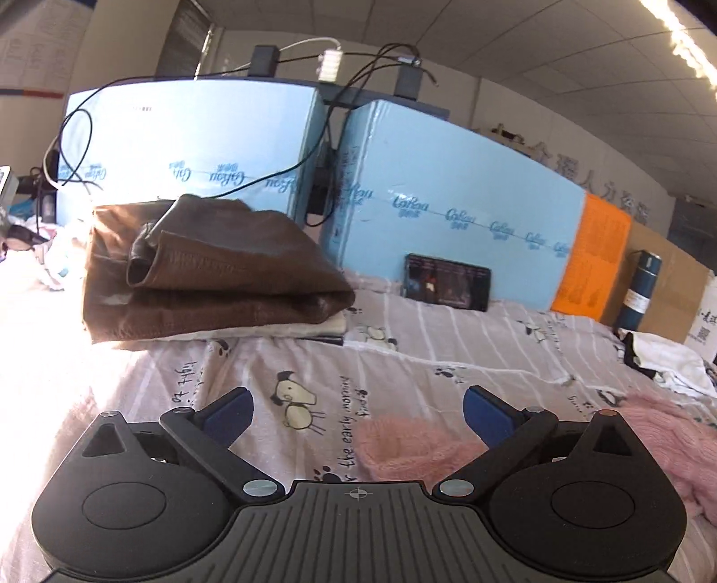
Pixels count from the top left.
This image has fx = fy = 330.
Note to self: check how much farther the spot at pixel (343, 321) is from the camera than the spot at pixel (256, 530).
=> about 29.6 centimetres
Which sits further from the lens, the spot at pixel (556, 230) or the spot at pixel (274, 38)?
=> the spot at pixel (274, 38)
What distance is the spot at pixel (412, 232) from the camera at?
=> about 48.4 centimetres
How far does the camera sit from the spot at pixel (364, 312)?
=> about 41.1 centimetres
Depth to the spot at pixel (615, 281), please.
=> about 65.6 centimetres
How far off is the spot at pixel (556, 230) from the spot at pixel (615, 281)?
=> about 28.6 centimetres
